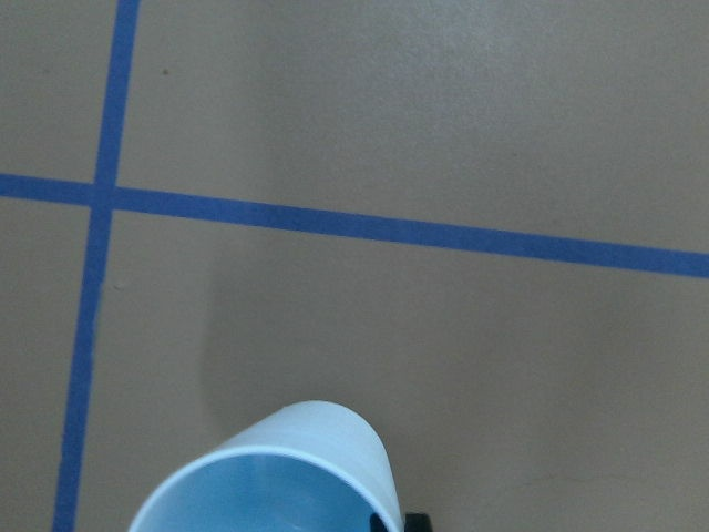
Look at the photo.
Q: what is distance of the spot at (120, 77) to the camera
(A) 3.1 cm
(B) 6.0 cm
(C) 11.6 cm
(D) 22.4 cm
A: D
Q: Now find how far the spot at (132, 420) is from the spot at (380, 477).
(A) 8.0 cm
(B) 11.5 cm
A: B
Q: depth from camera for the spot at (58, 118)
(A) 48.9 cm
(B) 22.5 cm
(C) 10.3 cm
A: B
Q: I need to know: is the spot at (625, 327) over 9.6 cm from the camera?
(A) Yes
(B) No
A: A
